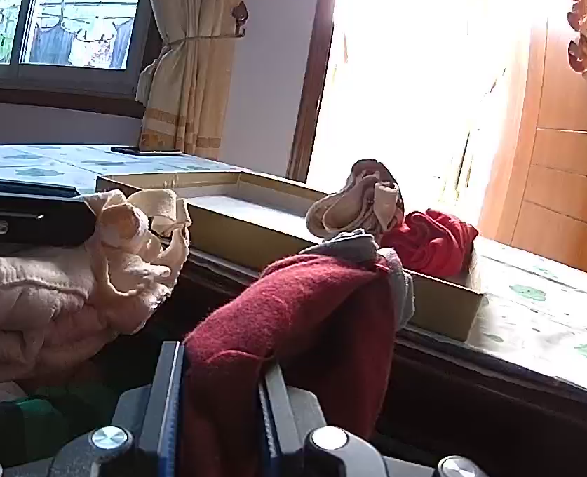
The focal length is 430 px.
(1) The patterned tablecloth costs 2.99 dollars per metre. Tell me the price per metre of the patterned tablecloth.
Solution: 2.99 dollars per metre
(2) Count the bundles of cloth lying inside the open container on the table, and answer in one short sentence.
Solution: There are two bundles of cloth in it.
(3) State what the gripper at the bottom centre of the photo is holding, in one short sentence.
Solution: The gripper is holding a dark red piece of cloth with a grey edge.
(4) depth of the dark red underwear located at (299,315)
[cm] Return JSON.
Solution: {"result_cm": 11}
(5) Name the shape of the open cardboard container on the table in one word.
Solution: Rectangular
